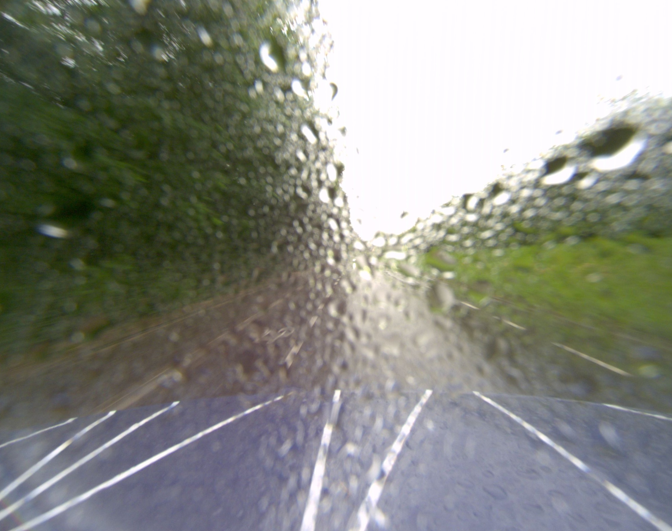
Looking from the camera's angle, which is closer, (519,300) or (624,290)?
(624,290)

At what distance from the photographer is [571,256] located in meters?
8.32

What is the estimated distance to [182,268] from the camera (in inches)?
287

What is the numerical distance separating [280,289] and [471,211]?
46.0ft

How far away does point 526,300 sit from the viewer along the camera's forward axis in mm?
7543

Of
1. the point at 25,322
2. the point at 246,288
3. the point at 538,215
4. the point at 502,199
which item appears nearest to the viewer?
the point at 25,322

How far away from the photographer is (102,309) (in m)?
4.86

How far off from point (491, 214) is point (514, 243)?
2468 millimetres

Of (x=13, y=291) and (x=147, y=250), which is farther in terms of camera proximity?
(x=147, y=250)

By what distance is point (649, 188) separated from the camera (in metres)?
7.35

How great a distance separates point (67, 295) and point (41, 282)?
73 cm

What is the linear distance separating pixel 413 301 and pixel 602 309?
473 centimetres

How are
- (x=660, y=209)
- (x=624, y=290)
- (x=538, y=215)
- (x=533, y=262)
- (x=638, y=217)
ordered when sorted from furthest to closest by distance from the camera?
1. (x=538, y=215)
2. (x=533, y=262)
3. (x=638, y=217)
4. (x=660, y=209)
5. (x=624, y=290)

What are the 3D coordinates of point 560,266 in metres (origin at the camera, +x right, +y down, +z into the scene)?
(6.91, 0.01, 8.23)

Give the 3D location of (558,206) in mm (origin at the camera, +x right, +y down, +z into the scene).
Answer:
(8890, -2352, 10616)

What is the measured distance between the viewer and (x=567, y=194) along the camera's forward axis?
9755 mm

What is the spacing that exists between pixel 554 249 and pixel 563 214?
1.79 meters

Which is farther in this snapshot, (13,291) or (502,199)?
(502,199)

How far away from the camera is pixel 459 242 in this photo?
20.7 meters

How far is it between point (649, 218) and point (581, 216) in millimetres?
2139

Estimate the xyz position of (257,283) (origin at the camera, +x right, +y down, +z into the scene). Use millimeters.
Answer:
(-3972, 916, 13822)

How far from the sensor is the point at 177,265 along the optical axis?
7.18 metres

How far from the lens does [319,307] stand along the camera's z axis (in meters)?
8.55
